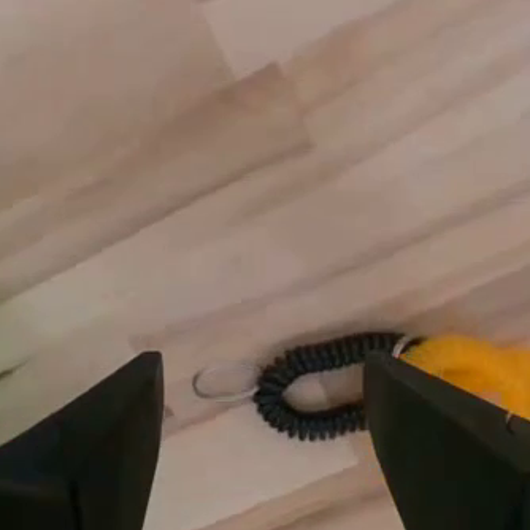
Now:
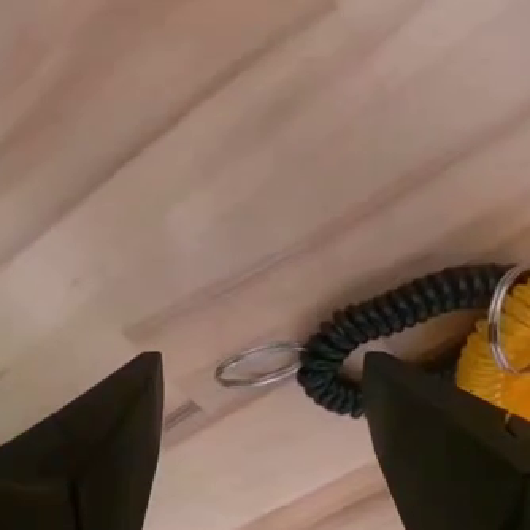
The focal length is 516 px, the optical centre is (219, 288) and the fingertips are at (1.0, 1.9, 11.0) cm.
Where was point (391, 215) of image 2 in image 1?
[339, 282]
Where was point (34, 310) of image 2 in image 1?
[66, 312]
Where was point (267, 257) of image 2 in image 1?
[245, 301]
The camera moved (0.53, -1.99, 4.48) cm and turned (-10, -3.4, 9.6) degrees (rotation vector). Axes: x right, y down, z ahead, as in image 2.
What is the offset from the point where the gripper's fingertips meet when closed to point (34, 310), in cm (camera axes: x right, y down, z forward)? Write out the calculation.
Match in image 1: (66, 312)
Lens distortion: small
Without the rotation = (66, 312) rotated by (10, 3.4, -9.6) degrees = (97, 245)
Shift in y = 245 - 310 = -65 px
Pixels from centre = 245 - 288 = -43 px
Depth = (focal length * move down - pixels from centre * move ahead) / shift = (516 * (-1.99) - (-43) * 4.48) / (-65) = (-1026.84 - (-192.64)) / (-65) = -834.2 / (-65) = 12.8 cm
Right of the camera = (x - centre x) * depth / focal length = (34 - 219) * 12.8 / 516 = -4.6 cm
Down from the camera = (y - centre y) * depth / focal length = (310 - 288) * 12.8 / 516 = 0.5 cm
Offset = (right, down, depth) - fingertips = (-4.6, 0.5, 12.8) - (1.0, 1.9, 11.0) = (-5.6, -1.4, 1.8) cm
Between the fingers? no
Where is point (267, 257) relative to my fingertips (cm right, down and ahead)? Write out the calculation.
Match in image 1: (245, 301)
Lens distortion: small
Without the rotation = (245, 301) rotated by (10, 3.4, -9.6) degrees = (270, 203)
Shift in y = 203 - 257 = -54 px
Pixels from centre = 203 - 288 = -85 px
Depth = (focal length * move down - pixels from centre * move ahead) / shift = (516 * (-1.99) - (-85) * 4.48) / (-54) = (-1026.84 - (-380.8)) / (-54) = -646.04 / (-54) = 12.0 cm
Right of the camera = (x - centre x) * depth / focal length = (267 - 219) * 12.0 / 516 = 1.1 cm
Down from the camera = (y - centre y) * depth / focal length = (257 - 288) * 12.0 / 516 = -0.7 cm
Offset = (right, down, depth) - fingertips = (1.1, -0.7, 12.0) - (1.0, 1.9, 11.0) = (0.1, -2.6, 1.0) cm
Between the fingers? no
